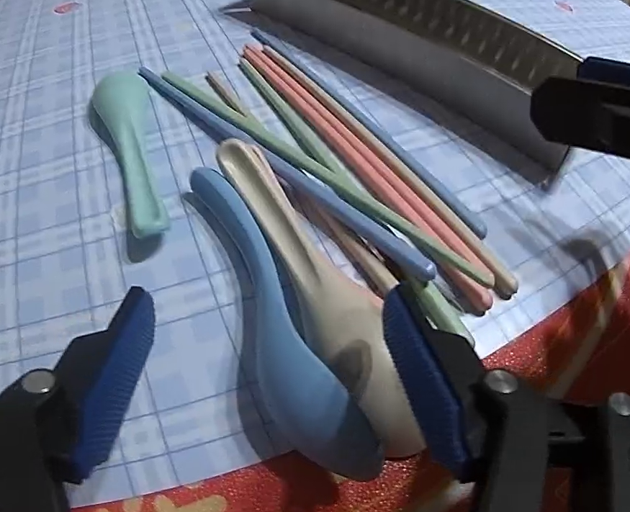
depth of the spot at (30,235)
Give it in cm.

18.2

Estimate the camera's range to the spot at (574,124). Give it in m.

0.104

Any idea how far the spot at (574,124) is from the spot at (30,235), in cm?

22.5

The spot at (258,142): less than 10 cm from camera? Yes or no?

No.

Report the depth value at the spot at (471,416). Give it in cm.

7.6

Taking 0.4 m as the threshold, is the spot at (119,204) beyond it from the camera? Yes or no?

No.

